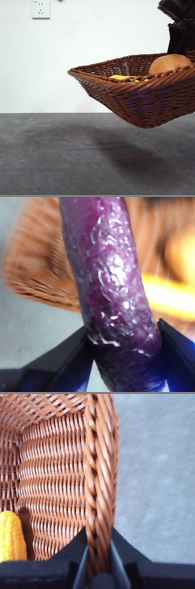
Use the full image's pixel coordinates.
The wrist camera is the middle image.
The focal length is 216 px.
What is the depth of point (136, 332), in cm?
8.4
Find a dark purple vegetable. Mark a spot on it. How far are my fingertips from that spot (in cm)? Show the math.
Where the fingertips would meet: at (126, 325), depth ≈ 13.3 cm
Dark purple vegetable: at (107, 263), depth ≈ 8.3 cm
Ahead = object depth - fingertip depth = 8.3 - 13.3 = -5.0 cm
Right of the fingertips ≈ -0.8 cm
Down from the fingertips ≈ -3.4 cm
Straight-line distance = sqrt(ahead^2 + right^2 + down^2) = sqrt((-5.0)^2 + (-0.8)^2 + (-3.4)^2) = 6.1 cm
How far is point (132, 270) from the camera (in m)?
0.086
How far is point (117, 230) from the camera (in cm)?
8.5
